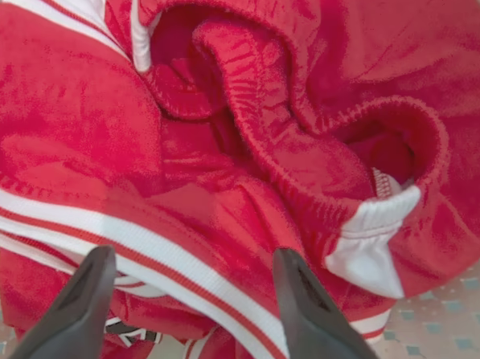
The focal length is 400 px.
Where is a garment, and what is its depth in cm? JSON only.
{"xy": [248, 108], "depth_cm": 14.7}
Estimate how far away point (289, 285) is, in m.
0.091
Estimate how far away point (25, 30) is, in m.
0.137
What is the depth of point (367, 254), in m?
0.151
